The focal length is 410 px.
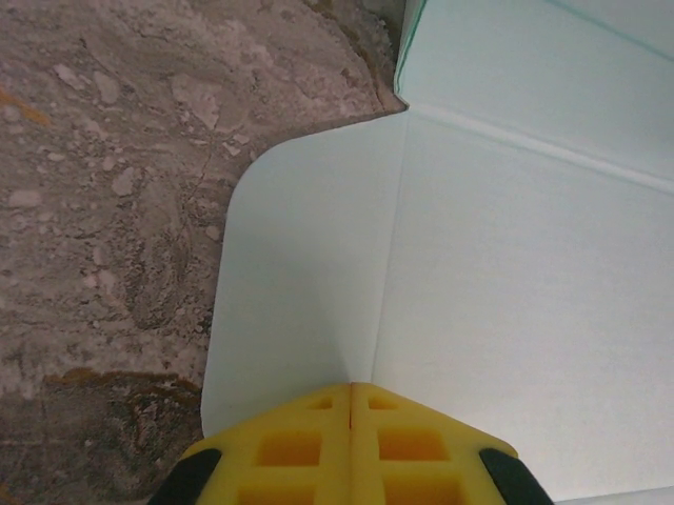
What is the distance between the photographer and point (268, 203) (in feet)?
0.283

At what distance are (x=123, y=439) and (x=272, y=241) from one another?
48 mm

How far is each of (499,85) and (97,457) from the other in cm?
12.4

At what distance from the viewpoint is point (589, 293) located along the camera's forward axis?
12.5 cm

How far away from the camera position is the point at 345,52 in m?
0.092

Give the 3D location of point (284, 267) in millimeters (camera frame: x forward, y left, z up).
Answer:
(88, 12, -3)

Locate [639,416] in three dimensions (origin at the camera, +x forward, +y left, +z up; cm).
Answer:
(13.9, -10.2, -5.6)

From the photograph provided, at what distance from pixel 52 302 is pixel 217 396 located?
0.116 feet

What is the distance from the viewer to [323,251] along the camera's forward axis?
0.091 m

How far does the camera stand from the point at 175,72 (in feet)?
0.257

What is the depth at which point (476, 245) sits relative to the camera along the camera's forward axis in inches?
4.22

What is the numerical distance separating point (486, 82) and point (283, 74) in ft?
0.177

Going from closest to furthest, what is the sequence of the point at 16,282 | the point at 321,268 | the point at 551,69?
the point at 16,282, the point at 321,268, the point at 551,69

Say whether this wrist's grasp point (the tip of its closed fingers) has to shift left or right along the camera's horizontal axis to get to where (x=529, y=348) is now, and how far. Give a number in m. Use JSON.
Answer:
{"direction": "right", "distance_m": 0.052}

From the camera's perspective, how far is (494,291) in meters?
0.110

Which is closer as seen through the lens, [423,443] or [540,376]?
[423,443]

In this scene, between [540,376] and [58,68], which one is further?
[540,376]

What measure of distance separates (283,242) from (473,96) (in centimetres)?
6.2

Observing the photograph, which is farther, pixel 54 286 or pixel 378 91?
pixel 378 91

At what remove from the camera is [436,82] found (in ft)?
0.330

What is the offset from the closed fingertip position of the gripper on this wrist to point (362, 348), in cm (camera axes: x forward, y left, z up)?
(0.3, -0.3, 1.3)

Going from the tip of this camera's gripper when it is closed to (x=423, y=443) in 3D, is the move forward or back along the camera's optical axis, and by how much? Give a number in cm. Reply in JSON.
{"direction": "back", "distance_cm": 2.2}

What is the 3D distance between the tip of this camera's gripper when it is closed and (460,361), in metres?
0.034

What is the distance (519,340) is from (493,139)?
56mm

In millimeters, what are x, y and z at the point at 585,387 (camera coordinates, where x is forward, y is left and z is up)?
(127, -75, -42)

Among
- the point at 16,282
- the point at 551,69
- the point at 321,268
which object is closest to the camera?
the point at 16,282

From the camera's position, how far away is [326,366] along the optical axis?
9.3cm
